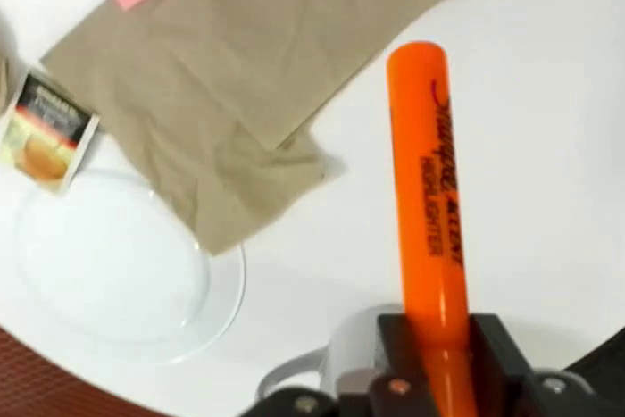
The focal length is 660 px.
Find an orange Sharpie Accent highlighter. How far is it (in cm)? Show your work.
Pixel: (436, 232)
Edges: (399, 252), (462, 246)
Span in the image = √((462 − 399)² + (252 − 246)²) = 63 px
Actual span ≈ 1.6 cm
Depth = focal length × actual span ÷ span in the image = 660 × 1.6 ÷ 63 = 16.8 cm
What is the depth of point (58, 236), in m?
0.455
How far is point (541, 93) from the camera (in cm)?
38.2
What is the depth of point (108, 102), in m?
0.402
